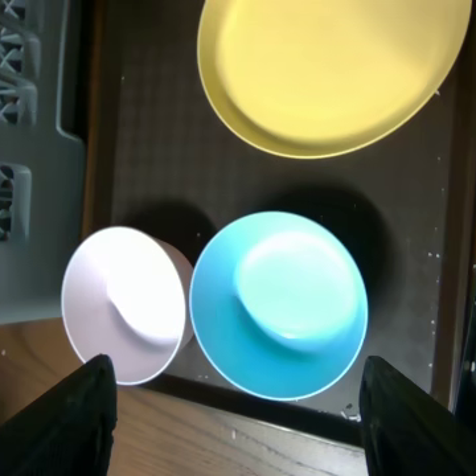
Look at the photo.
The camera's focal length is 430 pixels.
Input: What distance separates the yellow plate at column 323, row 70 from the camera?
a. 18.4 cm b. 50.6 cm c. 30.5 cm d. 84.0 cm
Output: c. 30.5 cm
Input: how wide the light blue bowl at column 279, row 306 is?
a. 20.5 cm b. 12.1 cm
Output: b. 12.1 cm
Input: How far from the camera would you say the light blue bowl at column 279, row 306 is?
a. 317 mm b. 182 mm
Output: a. 317 mm
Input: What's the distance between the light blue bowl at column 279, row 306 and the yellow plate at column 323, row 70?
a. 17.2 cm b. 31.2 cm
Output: a. 17.2 cm
